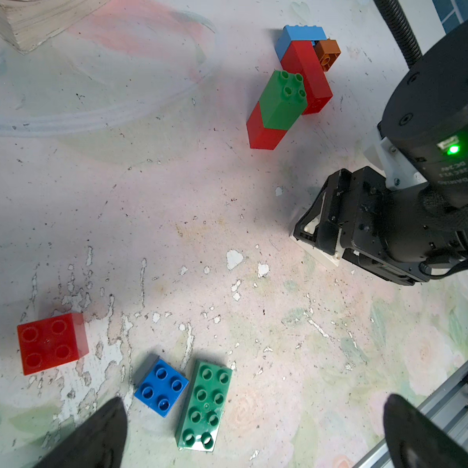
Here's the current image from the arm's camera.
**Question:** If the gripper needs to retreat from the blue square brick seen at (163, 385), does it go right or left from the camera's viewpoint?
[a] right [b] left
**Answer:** [a] right

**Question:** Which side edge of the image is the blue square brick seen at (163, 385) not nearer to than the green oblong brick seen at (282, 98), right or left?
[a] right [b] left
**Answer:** [a] right

